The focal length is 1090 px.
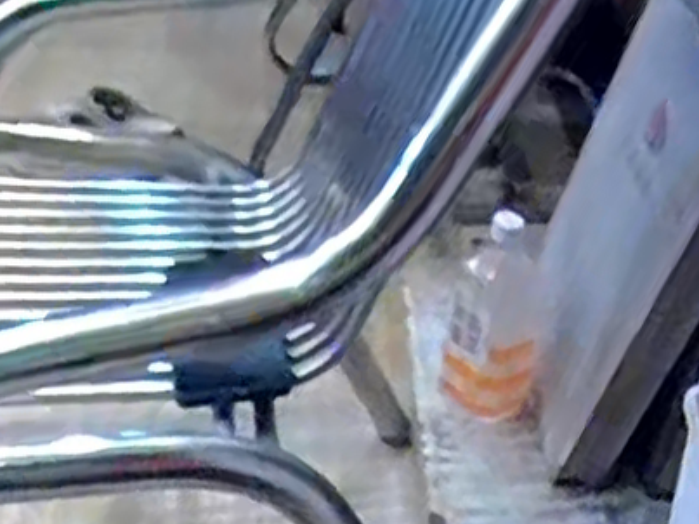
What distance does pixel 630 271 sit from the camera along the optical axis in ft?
3.158

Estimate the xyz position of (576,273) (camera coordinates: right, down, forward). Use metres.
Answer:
(0.231, 0.011, 1.095)

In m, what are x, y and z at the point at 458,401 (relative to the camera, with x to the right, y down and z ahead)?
(0.116, 0.149, 1.153)

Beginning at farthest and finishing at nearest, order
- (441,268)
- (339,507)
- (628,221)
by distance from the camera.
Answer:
(441,268), (628,221), (339,507)

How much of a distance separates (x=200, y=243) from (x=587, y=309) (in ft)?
1.292

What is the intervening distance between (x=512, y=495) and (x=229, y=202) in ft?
1.310

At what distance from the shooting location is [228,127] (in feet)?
6.868

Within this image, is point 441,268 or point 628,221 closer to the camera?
point 628,221

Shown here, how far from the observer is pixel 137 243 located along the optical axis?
0.913 metres

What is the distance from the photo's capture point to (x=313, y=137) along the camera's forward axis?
3.718 ft

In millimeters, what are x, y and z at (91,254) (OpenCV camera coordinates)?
(-203, -5, 905)

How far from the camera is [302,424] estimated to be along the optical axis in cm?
124.3

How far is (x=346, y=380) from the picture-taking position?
121.0 cm

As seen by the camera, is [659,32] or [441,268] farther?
[441,268]

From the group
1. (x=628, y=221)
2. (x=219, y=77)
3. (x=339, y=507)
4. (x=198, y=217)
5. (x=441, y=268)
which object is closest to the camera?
(x=339, y=507)

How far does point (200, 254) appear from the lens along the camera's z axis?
0.885 metres

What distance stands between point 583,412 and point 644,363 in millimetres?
86

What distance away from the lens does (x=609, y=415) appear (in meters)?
1.021

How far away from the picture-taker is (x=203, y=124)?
6.851 feet

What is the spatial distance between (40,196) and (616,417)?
0.553 m

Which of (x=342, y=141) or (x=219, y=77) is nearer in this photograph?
(x=342, y=141)

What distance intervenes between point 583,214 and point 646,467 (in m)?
0.259

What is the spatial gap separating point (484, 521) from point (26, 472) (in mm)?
474
